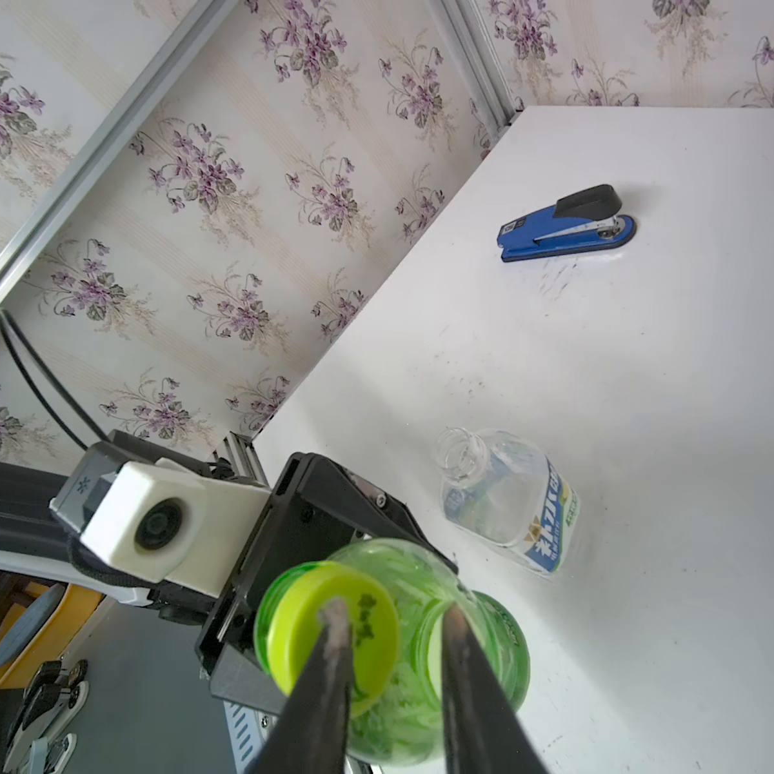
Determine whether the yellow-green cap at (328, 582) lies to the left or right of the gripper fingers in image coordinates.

Left

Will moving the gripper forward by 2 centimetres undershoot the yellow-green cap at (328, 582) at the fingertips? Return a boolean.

False

